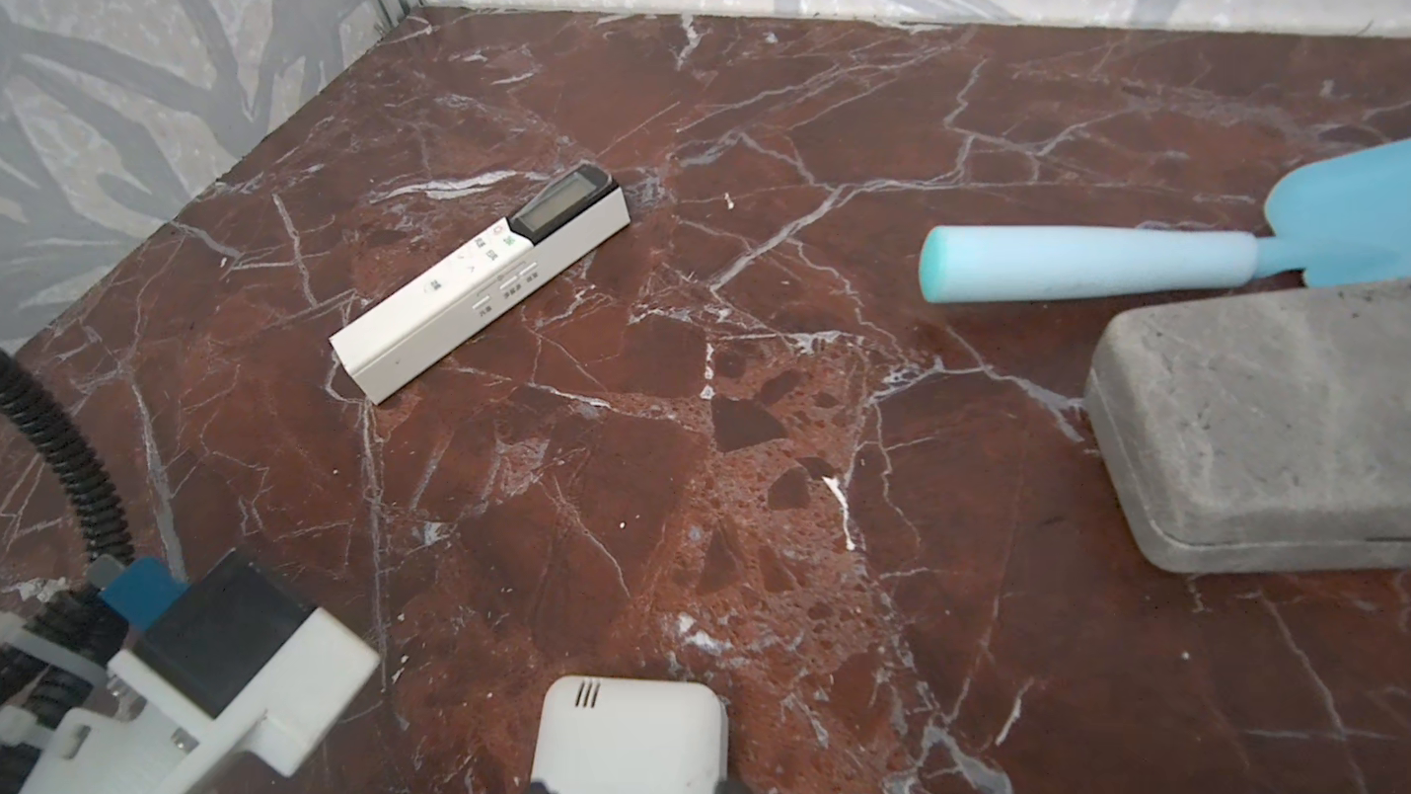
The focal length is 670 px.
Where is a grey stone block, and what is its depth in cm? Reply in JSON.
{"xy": [1350, 428], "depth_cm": 16.5}
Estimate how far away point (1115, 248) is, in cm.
22.7
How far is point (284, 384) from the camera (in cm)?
34.4
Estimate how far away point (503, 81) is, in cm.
46.8
